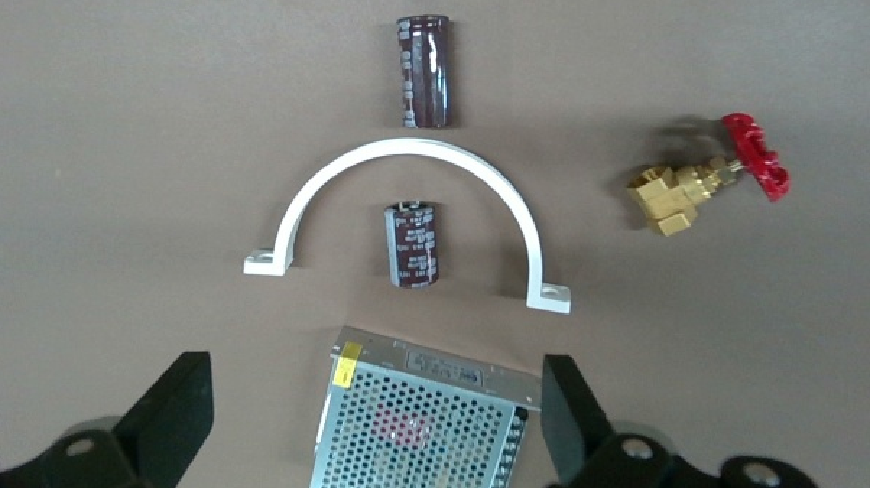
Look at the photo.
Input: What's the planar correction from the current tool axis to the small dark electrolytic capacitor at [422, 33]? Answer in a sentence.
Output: Aligning the claw with the small dark electrolytic capacitor at [422, 33] in the end effector's frame takes 1.6 centimetres to the right and 12.5 centimetres up.
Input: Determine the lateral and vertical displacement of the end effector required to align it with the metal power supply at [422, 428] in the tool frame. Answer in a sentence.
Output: To line the gripper up with the metal power supply at [422, 428] in its own frame, it should move 1.6 centimetres to the right and 10.7 centimetres down.
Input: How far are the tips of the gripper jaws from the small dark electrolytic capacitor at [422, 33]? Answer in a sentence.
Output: The small dark electrolytic capacitor at [422, 33] lies roughly 19.8 centimetres from the fingertips.
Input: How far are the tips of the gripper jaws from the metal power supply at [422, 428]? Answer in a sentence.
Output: The metal power supply at [422, 428] lies roughly 19.8 centimetres from the fingertips.
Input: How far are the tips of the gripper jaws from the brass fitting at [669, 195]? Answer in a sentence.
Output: The brass fitting at [669, 195] lies roughly 22.0 centimetres from the fingertips.
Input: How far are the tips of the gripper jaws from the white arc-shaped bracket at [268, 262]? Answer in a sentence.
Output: The white arc-shaped bracket at [268, 262] lies roughly 19.4 centimetres from the fingertips.
